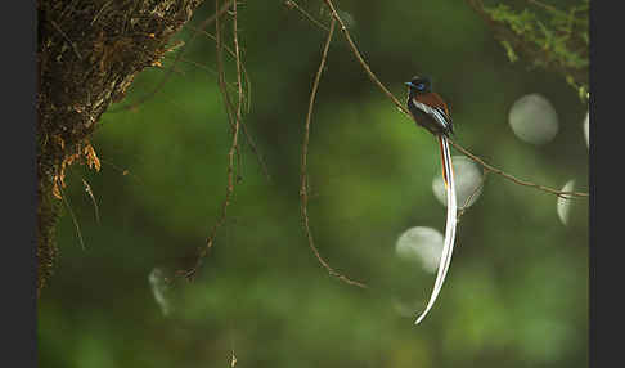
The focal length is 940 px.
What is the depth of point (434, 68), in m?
1.335
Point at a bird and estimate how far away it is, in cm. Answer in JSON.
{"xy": [441, 130], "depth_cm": 128.7}
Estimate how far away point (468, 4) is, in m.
1.319
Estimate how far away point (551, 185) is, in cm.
130.5
